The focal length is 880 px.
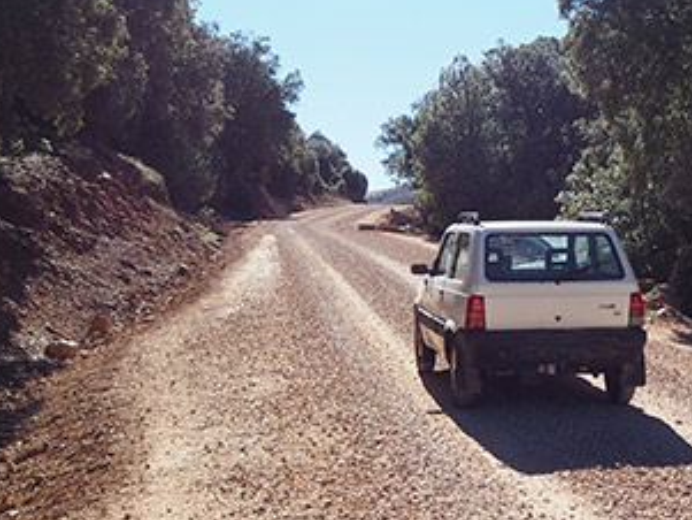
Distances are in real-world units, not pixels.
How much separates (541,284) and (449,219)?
40.2m

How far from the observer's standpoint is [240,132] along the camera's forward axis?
221ft

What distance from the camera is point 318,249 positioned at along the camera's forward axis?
3449 centimetres

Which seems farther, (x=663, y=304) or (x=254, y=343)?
(x=663, y=304)

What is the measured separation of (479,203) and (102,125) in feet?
62.8

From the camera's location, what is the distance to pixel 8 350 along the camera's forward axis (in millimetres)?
13947

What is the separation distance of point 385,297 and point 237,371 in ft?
25.4

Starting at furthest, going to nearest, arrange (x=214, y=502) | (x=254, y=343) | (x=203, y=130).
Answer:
(x=203, y=130)
(x=254, y=343)
(x=214, y=502)

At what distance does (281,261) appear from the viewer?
29792mm

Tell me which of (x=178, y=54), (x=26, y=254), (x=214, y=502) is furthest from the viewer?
(x=178, y=54)

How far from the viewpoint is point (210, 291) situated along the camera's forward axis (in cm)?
2237

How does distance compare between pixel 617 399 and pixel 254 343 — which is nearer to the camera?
pixel 617 399

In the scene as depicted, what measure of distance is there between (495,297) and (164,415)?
152 inches

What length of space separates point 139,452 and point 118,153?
32.4 m

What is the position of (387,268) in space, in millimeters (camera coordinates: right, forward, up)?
(1344, 26941, -235)

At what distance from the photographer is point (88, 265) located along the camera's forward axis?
2183cm

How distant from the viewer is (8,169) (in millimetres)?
22803

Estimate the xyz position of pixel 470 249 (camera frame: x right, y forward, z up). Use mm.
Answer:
(1410, 9770, 118)

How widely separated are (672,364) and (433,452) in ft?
19.1

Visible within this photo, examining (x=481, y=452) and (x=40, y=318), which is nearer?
(x=481, y=452)

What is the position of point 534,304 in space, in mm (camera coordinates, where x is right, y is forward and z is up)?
(2014, 9151, -479)

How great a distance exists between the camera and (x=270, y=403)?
1033cm

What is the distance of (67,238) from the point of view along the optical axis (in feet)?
73.5
